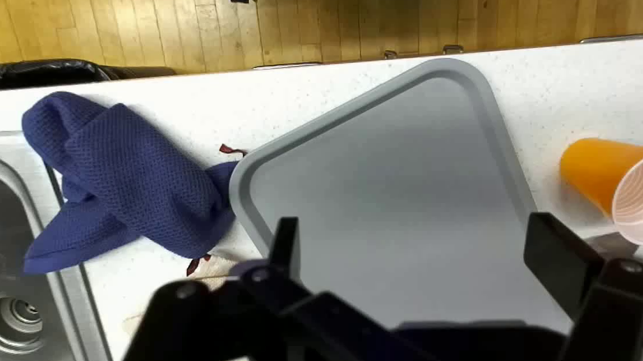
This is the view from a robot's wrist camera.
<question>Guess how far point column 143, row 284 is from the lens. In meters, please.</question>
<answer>0.521m</answer>
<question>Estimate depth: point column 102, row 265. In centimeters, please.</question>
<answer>51.3cm</answer>
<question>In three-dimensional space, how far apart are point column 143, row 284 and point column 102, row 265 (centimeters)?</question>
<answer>5.2cm</answer>
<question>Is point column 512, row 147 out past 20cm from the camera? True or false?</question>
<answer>true</answer>
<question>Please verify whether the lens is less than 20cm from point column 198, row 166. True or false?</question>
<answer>false</answer>
